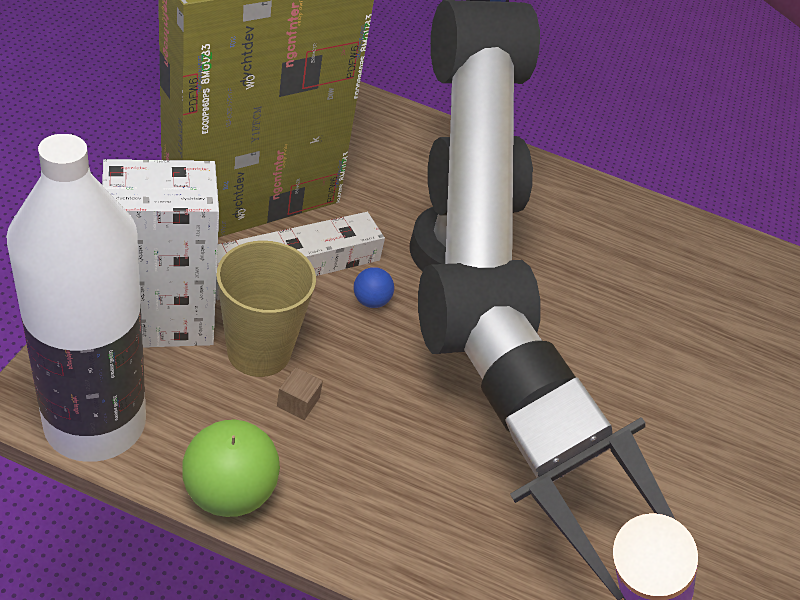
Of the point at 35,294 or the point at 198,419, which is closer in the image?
the point at 35,294

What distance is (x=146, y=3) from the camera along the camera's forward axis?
258.6 centimetres

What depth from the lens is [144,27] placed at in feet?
8.226

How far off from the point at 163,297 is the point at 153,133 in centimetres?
148.9

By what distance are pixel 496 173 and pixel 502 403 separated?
0.721 feet

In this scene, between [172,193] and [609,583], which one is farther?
[172,193]

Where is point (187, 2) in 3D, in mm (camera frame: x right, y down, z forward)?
(-179, -250, 772)

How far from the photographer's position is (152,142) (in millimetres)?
2199

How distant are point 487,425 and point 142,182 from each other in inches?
15.52

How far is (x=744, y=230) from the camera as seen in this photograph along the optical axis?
46.18 inches

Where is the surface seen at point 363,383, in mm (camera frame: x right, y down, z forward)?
(-36, 82, 904)

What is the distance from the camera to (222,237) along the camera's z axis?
100.3 centimetres

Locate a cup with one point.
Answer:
[263,288]

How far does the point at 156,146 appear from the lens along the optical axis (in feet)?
7.192

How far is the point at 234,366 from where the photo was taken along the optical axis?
0.889 metres

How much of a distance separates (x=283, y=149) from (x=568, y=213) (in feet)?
1.235

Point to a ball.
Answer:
[373,287]

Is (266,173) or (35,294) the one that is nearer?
(35,294)

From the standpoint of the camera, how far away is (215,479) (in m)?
0.735
